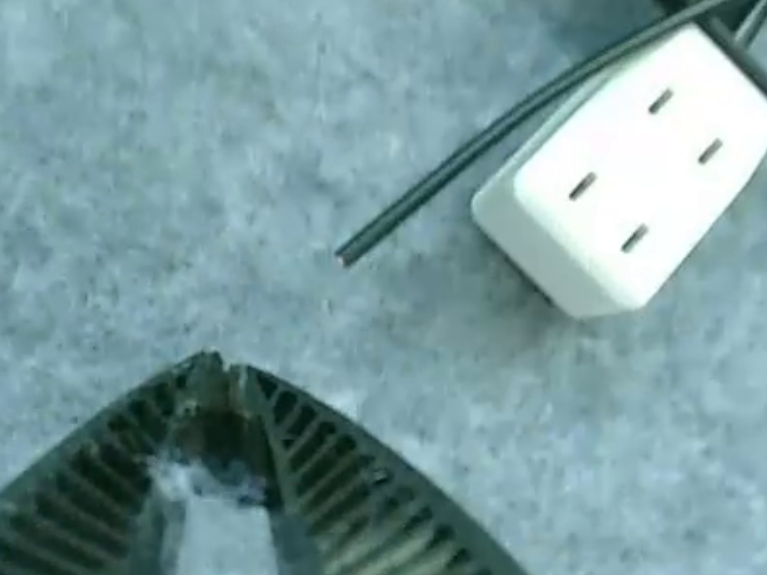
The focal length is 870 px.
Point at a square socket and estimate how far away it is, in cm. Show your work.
Location: (628, 173)
Edges: (530, 277), (739, 67)
Size in the image = √((739 - 530)² + (277 - 67)²) = 296 px
Actual size ≈ 5.3 cm
Depth = focal length × actual size / size in the image = 870 × 5.3 / 296 = 15.6 cm
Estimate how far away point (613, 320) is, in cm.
16.2
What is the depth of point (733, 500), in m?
0.158
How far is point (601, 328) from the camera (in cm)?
16.2
